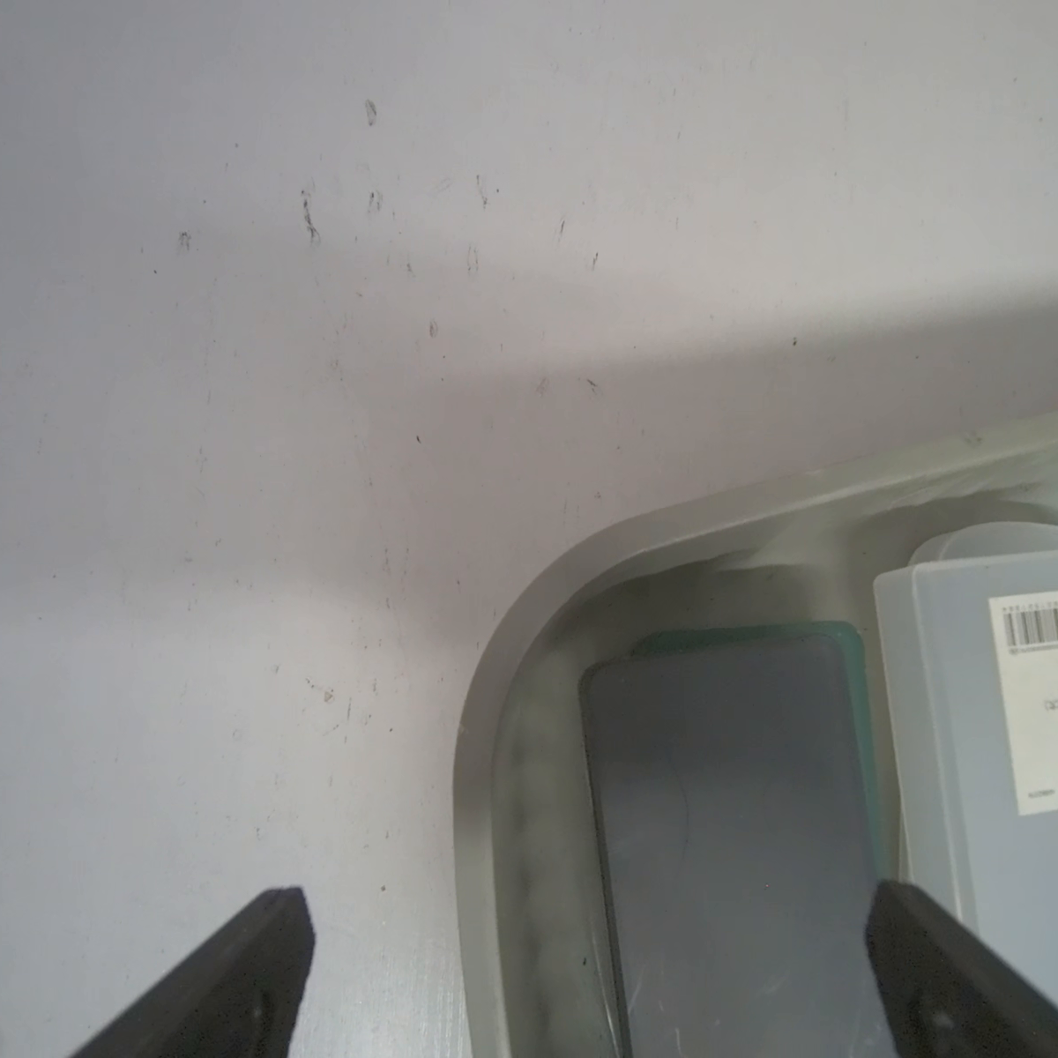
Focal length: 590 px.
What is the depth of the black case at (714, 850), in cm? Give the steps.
Physical span ≈ 7.3 cm
Endpoints: (600, 860), (877, 836)
Apparent span = √((877 - 600)² + (860 - 836)²) = 278 px
Distance = focal length · physical span / apparent span = 590 · 7.3 / 278 = 15.5 cm
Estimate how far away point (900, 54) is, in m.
0.24
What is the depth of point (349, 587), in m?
0.20
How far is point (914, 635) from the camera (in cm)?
17.4
